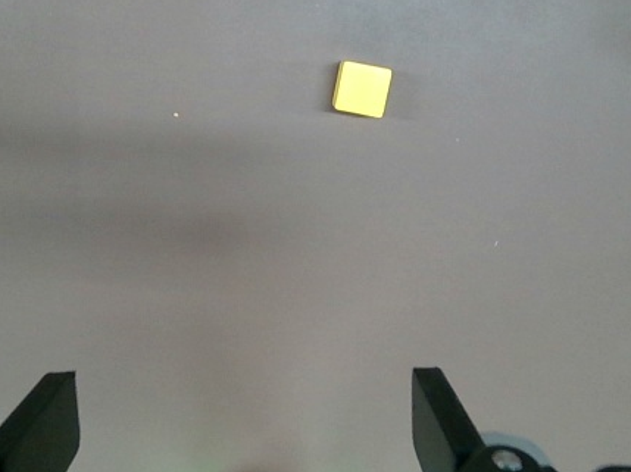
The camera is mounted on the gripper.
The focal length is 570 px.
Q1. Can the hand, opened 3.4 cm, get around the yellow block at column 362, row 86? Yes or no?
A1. no

